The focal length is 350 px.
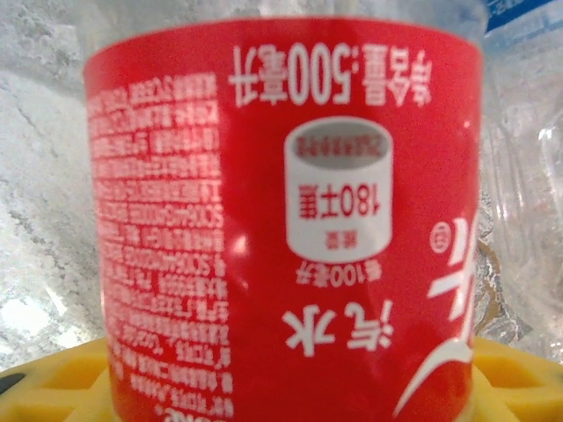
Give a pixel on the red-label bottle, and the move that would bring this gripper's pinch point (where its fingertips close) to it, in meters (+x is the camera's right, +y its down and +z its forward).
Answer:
(281, 220), offset (-0.002, -0.034, -0.049)

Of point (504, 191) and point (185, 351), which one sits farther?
point (504, 191)

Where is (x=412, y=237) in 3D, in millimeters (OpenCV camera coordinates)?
(17, 4, 47)

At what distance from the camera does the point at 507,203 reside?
0.11 meters

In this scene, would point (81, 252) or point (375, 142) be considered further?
point (81, 252)

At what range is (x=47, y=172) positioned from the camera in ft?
0.27

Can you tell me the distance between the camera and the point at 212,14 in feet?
0.29

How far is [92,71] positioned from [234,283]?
0.131 ft

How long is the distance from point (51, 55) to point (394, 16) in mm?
90

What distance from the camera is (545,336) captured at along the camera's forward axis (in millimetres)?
120

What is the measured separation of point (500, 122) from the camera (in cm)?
10.8

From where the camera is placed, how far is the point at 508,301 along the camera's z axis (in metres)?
0.12

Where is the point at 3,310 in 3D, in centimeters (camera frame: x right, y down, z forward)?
(-6.9, 2.4, 8.4)

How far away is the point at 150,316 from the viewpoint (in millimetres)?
49

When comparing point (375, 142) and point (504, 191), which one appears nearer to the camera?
point (375, 142)

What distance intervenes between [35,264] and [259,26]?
0.266 feet

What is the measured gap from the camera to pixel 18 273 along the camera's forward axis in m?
0.08
